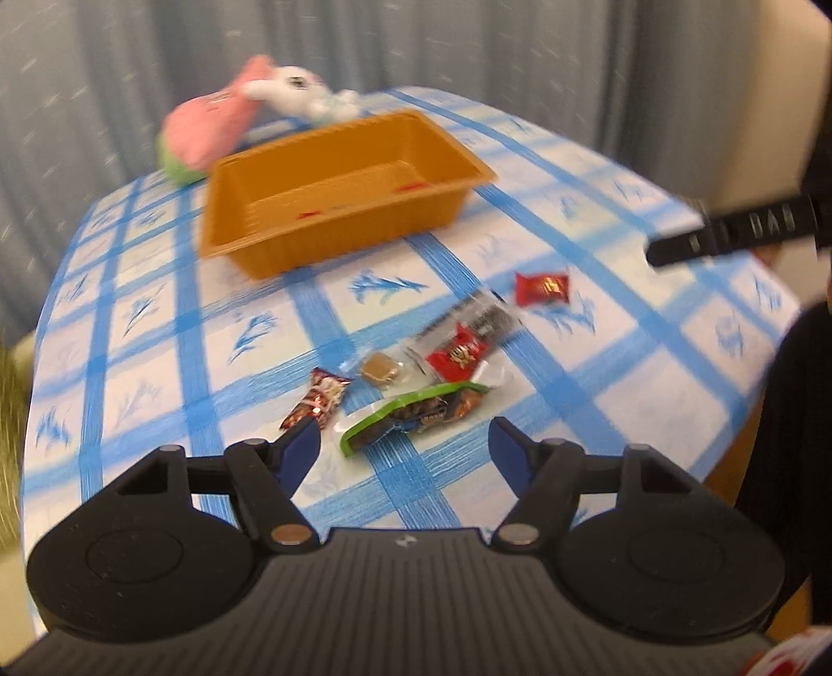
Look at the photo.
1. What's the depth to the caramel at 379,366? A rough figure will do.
Depth: 26 centimetres.
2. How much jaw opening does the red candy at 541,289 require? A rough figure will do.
Probably around 3 centimetres.
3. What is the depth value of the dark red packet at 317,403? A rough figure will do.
24 centimetres from the camera.
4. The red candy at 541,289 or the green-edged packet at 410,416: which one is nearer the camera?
The green-edged packet is nearer.
